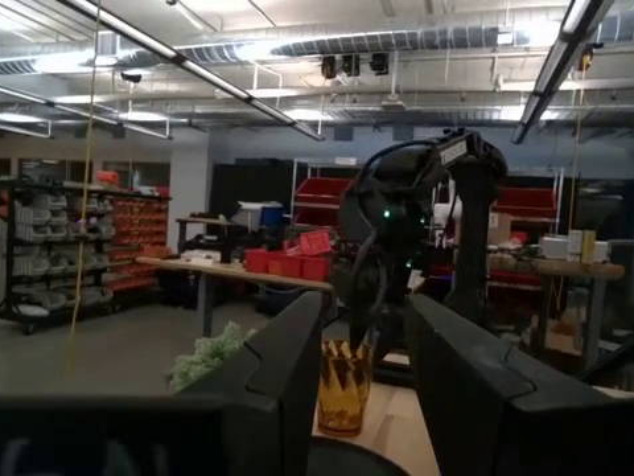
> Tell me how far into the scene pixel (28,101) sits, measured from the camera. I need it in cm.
approx. 529.3 centimetres
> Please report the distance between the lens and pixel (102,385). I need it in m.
approx. 2.708 metres
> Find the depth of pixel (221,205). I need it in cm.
approx. 499.9 centimetres
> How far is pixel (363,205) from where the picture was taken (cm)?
approx. 49.8 centimetres
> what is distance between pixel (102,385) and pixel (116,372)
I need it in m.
approx. 0.219 metres
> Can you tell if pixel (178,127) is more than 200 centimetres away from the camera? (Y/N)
Y
